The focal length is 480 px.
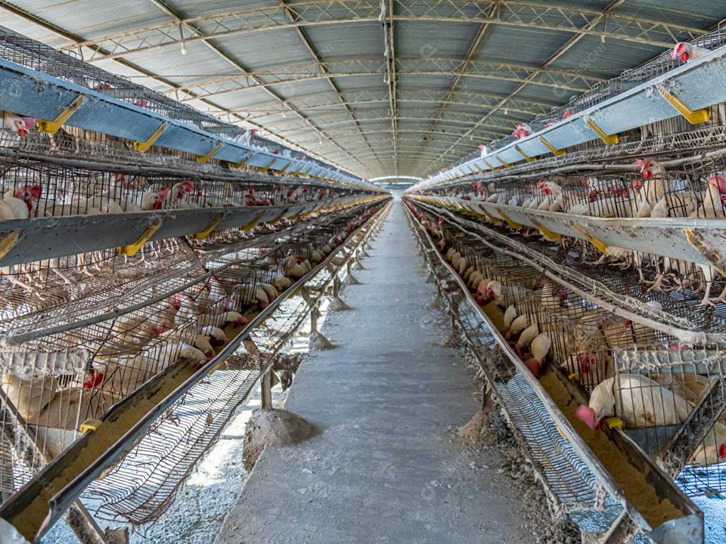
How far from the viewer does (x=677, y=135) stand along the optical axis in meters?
3.19

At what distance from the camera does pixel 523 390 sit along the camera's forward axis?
3.45 metres

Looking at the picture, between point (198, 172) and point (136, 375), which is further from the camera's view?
point (198, 172)

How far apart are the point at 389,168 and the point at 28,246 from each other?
123ft

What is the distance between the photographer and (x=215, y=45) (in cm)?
885

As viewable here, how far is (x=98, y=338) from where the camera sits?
2.31 m

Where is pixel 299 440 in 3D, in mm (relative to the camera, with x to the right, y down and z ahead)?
(-428, 1139, 3229)

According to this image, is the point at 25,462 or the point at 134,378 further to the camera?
the point at 134,378

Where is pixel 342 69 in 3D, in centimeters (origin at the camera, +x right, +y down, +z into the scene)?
(-47, -467, 1099)

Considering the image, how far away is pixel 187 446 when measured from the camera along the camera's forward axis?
2881mm

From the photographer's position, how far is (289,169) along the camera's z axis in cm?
1076

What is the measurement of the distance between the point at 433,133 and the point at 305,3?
41.9ft

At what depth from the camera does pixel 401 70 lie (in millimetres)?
10612

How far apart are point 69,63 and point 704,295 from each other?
5146mm

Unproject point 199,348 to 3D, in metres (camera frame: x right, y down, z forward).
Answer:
(-1.04, 0.49, 3.05)

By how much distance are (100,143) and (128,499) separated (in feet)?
11.7

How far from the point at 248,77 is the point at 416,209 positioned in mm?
12173

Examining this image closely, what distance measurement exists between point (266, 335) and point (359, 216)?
11736mm

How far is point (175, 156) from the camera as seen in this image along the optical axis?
240 inches

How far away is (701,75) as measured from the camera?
2078mm

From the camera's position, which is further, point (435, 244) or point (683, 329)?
point (435, 244)

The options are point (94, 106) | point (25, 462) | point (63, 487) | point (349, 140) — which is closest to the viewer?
point (63, 487)

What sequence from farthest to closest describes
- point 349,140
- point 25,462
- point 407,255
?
point 349,140 → point 407,255 → point 25,462
